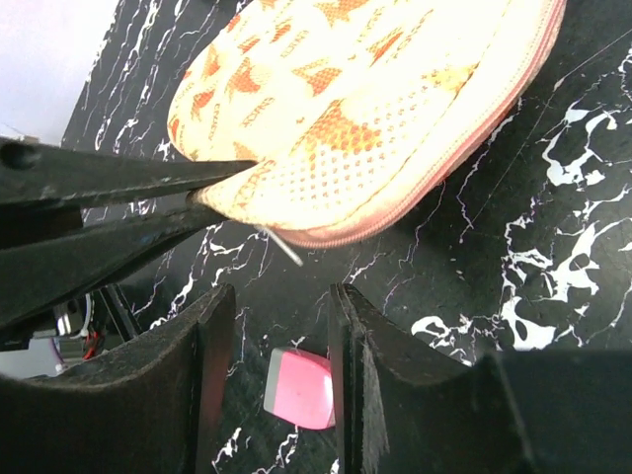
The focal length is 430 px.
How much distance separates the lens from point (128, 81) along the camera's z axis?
0.502m

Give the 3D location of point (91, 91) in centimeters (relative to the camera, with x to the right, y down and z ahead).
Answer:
(-30.1, -19.5, 56.3)

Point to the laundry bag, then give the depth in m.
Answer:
[348, 109], 0.127 m

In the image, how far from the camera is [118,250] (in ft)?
0.429

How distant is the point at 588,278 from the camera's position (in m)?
0.204

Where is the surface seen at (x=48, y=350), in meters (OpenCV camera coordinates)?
(-0.336, 0.142, 0.523)

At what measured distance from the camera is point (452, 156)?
11.2 cm

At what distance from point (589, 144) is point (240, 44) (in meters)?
0.201

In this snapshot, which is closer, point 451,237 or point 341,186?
point 341,186

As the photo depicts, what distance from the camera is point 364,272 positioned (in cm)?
27.7

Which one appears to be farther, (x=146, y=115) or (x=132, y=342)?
(x=146, y=115)

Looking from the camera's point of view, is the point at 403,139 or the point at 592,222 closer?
the point at 403,139

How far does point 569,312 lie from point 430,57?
0.153m

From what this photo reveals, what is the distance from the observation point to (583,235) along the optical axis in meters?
0.208

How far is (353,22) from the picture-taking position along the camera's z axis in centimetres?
20.9

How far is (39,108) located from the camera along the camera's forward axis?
1.960 ft

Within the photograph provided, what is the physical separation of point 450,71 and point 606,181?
140 mm

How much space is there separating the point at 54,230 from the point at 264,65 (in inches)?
5.50
